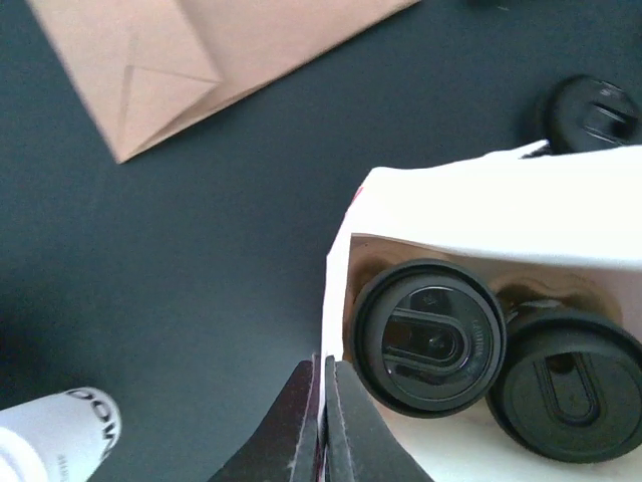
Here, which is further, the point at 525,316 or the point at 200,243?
the point at 200,243

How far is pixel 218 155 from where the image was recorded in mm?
339

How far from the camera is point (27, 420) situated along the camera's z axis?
23.6 centimetres

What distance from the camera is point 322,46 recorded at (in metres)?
0.338

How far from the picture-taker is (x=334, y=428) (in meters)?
0.065

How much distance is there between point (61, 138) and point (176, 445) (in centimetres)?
28.0

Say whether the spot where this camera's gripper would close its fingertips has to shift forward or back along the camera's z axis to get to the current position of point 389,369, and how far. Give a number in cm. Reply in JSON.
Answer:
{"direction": "forward", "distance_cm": 9.8}

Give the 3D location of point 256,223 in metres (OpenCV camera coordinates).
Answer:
(-0.056, -0.017, 0.336)

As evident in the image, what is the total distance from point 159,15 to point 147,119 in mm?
82

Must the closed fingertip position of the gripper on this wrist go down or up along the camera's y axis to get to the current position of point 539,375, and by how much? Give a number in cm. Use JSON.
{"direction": "down", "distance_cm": 3.4}

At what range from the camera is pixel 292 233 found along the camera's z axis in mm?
336

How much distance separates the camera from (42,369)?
32.6 centimetres

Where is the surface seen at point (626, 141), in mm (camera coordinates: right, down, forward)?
(245, -82, 314)

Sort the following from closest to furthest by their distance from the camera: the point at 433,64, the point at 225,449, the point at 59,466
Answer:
the point at 59,466, the point at 225,449, the point at 433,64

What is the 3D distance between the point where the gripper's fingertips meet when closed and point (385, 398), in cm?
10.8

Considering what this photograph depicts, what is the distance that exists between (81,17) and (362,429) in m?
0.403

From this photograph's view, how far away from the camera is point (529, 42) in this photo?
0.349 metres

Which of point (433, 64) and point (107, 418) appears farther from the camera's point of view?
point (433, 64)

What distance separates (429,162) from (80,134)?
0.999 feet

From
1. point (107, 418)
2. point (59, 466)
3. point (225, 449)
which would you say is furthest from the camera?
point (225, 449)

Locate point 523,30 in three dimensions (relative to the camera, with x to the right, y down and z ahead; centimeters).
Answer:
(18.0, -19.1, 34.9)

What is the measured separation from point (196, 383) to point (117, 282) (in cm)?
10.7

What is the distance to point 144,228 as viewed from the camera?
1.096ft

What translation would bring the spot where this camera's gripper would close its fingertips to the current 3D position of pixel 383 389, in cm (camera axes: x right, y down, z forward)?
(2.9, 3.7, 9.4)

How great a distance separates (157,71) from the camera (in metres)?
0.314

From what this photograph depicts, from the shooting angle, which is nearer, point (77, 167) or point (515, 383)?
point (515, 383)

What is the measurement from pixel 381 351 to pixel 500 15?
0.329m
